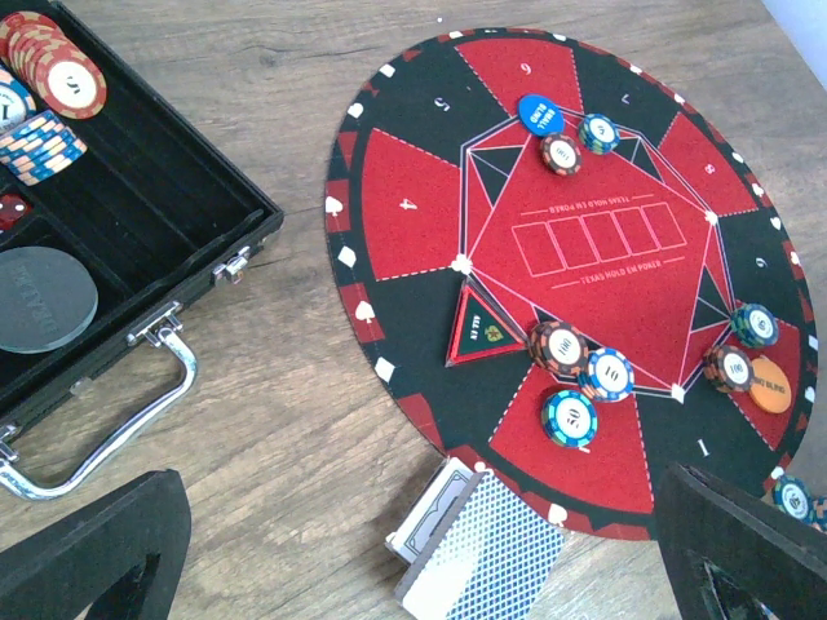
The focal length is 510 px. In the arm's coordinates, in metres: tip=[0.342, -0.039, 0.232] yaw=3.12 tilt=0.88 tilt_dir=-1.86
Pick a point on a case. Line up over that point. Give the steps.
Case: at (159, 216)
Spot straight below the gripper: (302, 519)
Gap right in the image ≈ -0.103 m
Gap up in the image ≈ 0.172 m
Image right, in the arm's axes = (cos(yaw), sin(yaw)) = (cos(3.12), sin(3.12)) = (-1.000, 0.022)
Image up, in the arm's axes = (-sin(yaw), cos(yaw)) = (-0.022, -1.000)
Move = gap right × image right + gap up × image up = -0.103 × (-1.000, 0.022) + 0.172 × (-0.022, -1.000) = (0.099, -0.174) m
Target = tip + move = (0.342, -0.039) + (0.099, -0.174) = (0.441, -0.213) m
Distance to move = √(0.099² + (-0.174)²) = 0.200 m
Already lined up (within 0.02 m)? 0.200 ≥ 0.02, so no
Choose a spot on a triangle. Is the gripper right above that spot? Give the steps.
Triangle: at (483, 335)
Spot straight below the gripper: (302, 519)
Gap right in the image ≈ 0.118 m
Gap up in the image ≈ 0.125 m
Image right, in the arm's axes = (cos(yaw), sin(yaw)) = (cos(3.12), sin(3.12)) = (-1.000, 0.022)
Image up, in the arm's axes = (-sin(yaw), cos(yaw)) = (-0.022, -1.000)
Move = gap right × image right + gap up × image up = 0.118 × (-1.000, 0.022) + 0.125 × (-0.022, -1.000) = (-0.121, -0.122) m
Target = tip + move = (0.342, -0.039) + (-0.121, -0.122) = (0.221, -0.161) m
Distance to move = √((-0.121)² + (-0.122)²) = 0.172 m
Lined up (within 0.02 m)? 0.172 ≥ 0.02, so no
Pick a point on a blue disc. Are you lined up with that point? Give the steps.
Blue disc: at (540, 115)
Spot straight below the gripper: (302, 519)
Gap right in the image ≈ 0.188 m
Gap up in the image ≈ 0.349 m
Image right, in the arm's axes = (cos(yaw), sin(yaw)) = (cos(3.12), sin(3.12)) = (-1.000, 0.022)
Image up, in the arm's axes = (-sin(yaw), cos(yaw)) = (-0.022, -1.000)
Move = gap right × image right + gap up × image up = 0.188 × (-1.000, 0.022) + 0.349 × (-0.022, -1.000) = (-0.196, -0.345) m
Target = tip + move = (0.342, -0.039) + (-0.196, -0.345) = (0.146, -0.384) m
Distance to move = √((-0.196)² + (-0.345)²) = 0.397 m
Lined up (within 0.02 m)? 0.397 ≥ 0.02, so no
